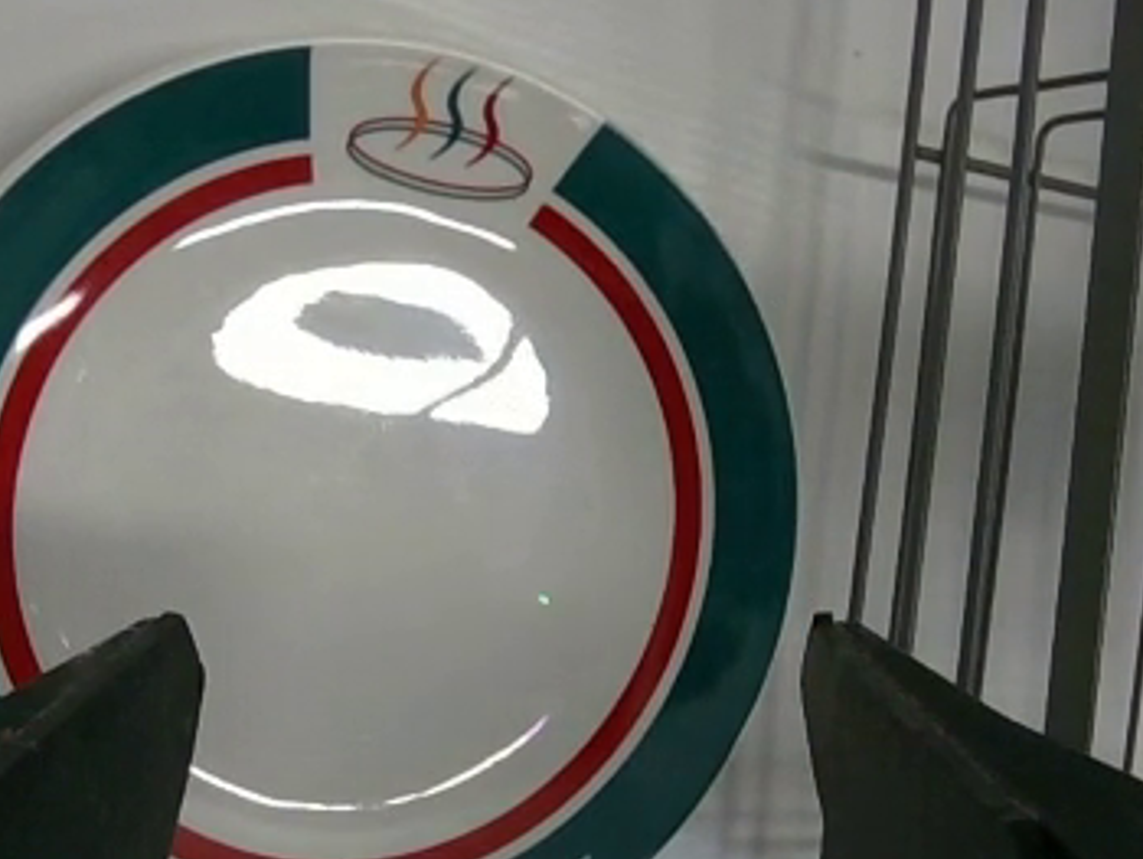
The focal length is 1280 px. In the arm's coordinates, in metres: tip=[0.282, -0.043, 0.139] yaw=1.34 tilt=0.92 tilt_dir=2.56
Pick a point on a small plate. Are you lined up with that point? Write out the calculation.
Small plate: at (338, 354)
Where the gripper would land if lowered vertically: (249, 559)
Gap right in the image ≈ 0.018 m
Gap up in the image ≈ 0.044 m
Image right, in the arm's axes = (cos(yaw), sin(yaw)) = (cos(1.34), sin(1.34)) = (0.229, 0.973)
Image up, in the arm's axes = (-sin(yaw), cos(yaw)) = (-0.973, 0.229)
Move = gap right × image right + gap up × image up = 0.018 × (0.229, 0.973) + 0.044 × (-0.973, 0.229) = (-0.039, 0.028) m
Goal = tip + move = (0.282, -0.043) + (-0.039, 0.028) = (0.243, -0.015) m
Length of the move = √((-0.039)² + 0.028²) = 0.048 m
Lined up (within 0.02 m)? 0.048 ≥ 0.02, so no
